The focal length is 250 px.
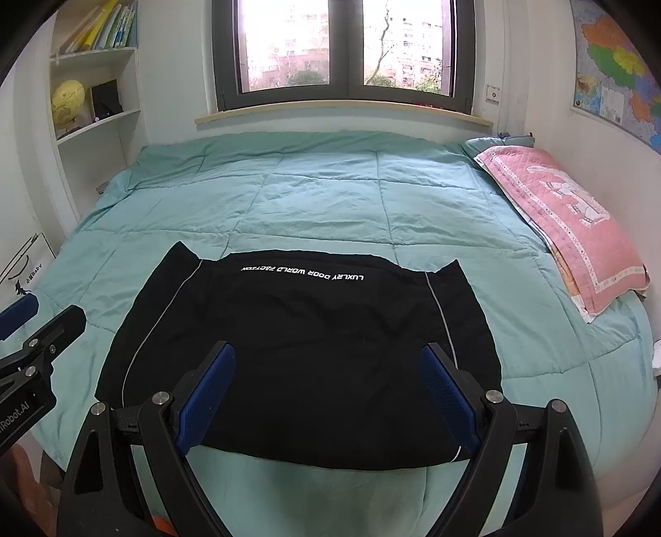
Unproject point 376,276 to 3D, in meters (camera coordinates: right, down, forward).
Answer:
(0.063, 0.000, 0.340)

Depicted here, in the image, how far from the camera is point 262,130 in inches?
36.15

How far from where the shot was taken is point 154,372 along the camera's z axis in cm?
22.9

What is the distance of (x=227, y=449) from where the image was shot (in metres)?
0.211

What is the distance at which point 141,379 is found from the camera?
220 mm

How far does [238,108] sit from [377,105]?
62.6 centimetres

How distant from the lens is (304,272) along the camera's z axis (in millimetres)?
339

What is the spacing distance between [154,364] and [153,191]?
833 millimetres

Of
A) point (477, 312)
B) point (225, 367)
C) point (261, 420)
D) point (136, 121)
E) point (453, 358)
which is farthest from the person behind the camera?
point (136, 121)

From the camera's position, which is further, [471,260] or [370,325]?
[471,260]

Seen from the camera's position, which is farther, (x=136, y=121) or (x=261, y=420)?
(x=136, y=121)

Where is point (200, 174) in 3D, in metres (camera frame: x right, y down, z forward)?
(-0.498, -0.391, 0.832)

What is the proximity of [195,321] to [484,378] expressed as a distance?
0.357 m

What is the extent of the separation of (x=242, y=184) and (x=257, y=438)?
28.45 inches

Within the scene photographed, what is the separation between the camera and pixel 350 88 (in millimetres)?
879

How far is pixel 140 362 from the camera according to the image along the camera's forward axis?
0.235m

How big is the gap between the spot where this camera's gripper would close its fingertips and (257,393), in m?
0.147

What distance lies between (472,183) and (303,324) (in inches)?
31.41

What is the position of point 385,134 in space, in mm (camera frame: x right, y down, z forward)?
(226, -577, 904)

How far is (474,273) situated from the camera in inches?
17.84

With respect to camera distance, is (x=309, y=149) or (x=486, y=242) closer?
(x=486, y=242)

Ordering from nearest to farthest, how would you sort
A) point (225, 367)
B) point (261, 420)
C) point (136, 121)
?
point (225, 367), point (261, 420), point (136, 121)

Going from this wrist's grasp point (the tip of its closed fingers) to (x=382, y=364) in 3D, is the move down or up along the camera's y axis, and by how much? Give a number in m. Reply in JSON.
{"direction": "down", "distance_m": 0.058}

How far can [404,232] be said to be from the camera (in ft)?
1.841

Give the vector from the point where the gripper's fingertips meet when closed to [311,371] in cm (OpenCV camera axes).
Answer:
(-2.0, 6.0, 11.5)

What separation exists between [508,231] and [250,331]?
0.671 metres

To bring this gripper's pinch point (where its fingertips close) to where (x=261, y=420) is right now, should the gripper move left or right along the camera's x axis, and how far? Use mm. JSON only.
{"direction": "left", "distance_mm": 69}
